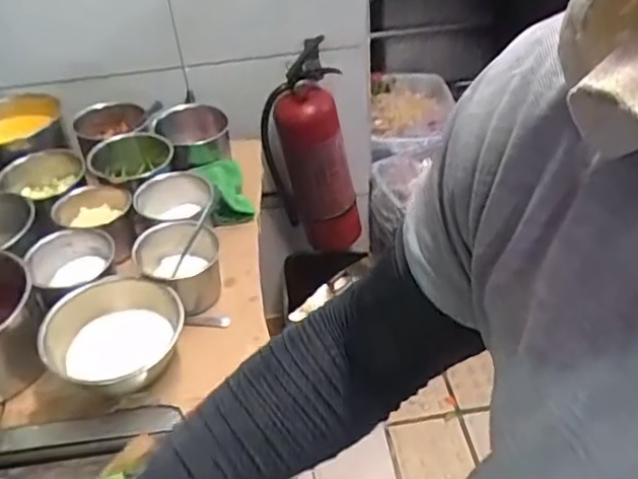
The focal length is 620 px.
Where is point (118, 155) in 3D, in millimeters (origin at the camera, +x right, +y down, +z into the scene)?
(-348, -145, 1061)

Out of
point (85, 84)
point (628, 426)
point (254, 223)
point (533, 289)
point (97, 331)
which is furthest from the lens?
point (85, 84)

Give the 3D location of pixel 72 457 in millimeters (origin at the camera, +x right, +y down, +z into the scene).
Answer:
(-298, 263, 745)

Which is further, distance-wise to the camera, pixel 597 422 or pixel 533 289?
pixel 533 289

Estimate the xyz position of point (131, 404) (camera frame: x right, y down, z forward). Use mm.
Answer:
(-230, 202, 755)

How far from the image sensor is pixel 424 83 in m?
1.664

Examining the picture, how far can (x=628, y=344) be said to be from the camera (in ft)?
0.733

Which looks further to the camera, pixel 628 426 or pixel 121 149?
pixel 121 149

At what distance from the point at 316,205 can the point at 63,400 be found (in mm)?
699

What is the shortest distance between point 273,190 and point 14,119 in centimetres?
54.7

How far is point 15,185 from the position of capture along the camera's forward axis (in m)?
1.018

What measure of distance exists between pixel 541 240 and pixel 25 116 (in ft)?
3.606

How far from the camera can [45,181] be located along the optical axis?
3.400 ft

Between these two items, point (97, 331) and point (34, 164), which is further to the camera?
point (34, 164)

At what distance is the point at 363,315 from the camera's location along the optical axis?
1.411 ft

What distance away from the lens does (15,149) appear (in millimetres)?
1039

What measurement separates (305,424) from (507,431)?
0.191 m

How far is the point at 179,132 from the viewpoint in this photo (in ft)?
3.873

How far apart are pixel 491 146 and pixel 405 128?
51.40 inches

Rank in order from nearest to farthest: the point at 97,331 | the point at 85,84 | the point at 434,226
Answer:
the point at 434,226
the point at 97,331
the point at 85,84

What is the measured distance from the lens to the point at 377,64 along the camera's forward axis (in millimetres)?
1659

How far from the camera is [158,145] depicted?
3.578 feet

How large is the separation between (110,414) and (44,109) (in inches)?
25.55
